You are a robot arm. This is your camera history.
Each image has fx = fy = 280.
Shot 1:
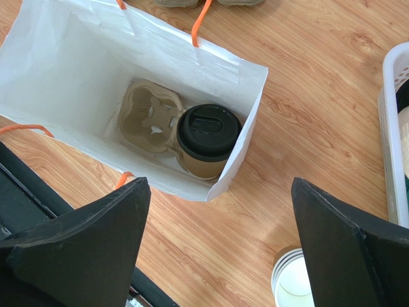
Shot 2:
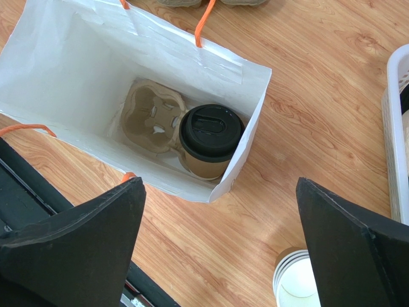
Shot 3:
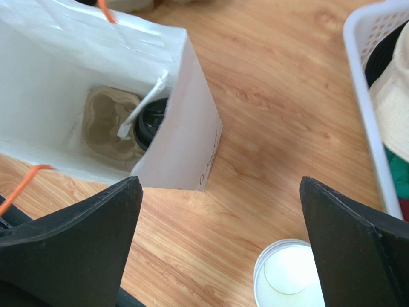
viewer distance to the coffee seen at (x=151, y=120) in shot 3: 336 mm
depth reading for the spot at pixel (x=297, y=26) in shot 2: 484 mm
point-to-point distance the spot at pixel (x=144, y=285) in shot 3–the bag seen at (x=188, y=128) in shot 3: 299 mm
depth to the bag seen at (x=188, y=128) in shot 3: 249 mm
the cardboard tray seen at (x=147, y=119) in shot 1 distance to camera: 491 mm
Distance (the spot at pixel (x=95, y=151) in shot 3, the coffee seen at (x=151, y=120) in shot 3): 165 mm
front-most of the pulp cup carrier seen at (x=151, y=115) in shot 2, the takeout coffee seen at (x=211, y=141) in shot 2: The takeout coffee
